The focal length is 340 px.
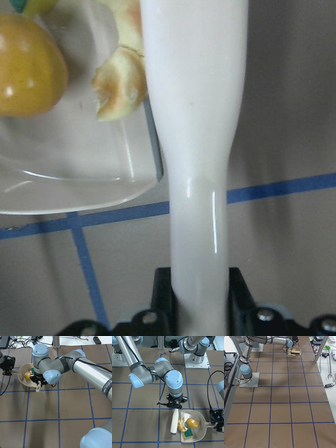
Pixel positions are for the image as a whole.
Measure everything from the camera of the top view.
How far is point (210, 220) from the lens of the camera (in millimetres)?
135

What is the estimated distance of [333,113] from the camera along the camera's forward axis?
214 mm

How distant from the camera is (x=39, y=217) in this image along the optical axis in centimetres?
27.3

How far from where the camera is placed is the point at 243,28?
13.1 centimetres

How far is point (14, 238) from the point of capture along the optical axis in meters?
0.282

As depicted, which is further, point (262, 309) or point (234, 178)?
point (234, 178)

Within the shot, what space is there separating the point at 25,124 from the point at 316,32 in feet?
0.684

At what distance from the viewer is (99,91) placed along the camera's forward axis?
0.207 m

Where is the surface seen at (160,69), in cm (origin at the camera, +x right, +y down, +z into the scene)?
(-0.3, -3.9, 13.3)

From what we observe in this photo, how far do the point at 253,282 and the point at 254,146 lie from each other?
104 mm

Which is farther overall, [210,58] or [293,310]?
[293,310]

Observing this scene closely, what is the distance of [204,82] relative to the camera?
13.1 centimetres

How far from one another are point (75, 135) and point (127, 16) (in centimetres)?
9.4

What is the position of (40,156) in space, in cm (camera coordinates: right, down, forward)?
(-9.6, -0.9, 25.5)

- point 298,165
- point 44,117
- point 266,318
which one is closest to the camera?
point 266,318

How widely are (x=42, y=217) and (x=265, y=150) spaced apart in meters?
0.181

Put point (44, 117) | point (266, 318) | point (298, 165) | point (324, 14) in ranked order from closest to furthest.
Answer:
point (266, 318), point (324, 14), point (298, 165), point (44, 117)

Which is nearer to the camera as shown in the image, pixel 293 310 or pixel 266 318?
pixel 266 318

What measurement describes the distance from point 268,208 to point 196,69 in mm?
140

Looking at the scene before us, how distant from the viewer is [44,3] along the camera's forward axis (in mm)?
220

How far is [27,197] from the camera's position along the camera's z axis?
0.749 ft

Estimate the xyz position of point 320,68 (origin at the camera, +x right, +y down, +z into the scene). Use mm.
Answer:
(95, -62, 209)

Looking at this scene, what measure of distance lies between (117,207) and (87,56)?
4.37 inches
